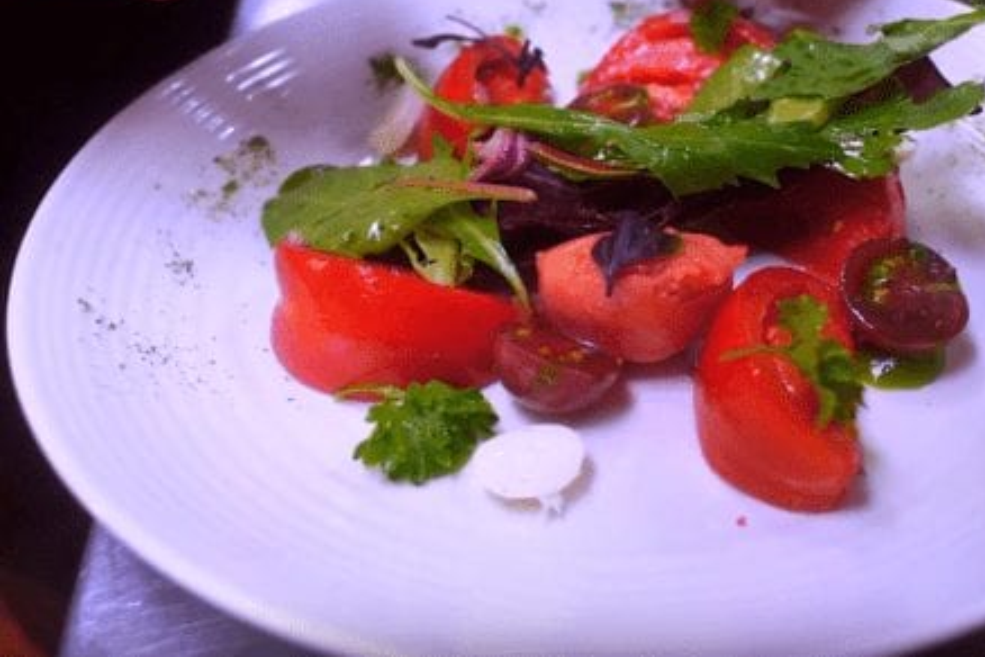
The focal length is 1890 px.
Input: what is distance of the green herb leaf at (828, 61) to the camera
Round it. Say it as you would aloud.
Output: Forty-five centimetres
Input: What is the true 3D distance from the green herb leaf at (828, 61) to the red tomato wedge at (378, 322)? Round it. Say it as you would aloud.
Output: Thirteen centimetres
Input: What's the distance from my viewpoint to the spot at (516, 75)? Round it. Say it as you would aloud.
Output: Forty-nine centimetres
Input: Range to the arugula leaf at (720, 138)? Round it. Say it as you would aloud.
Output: Forty-three centimetres
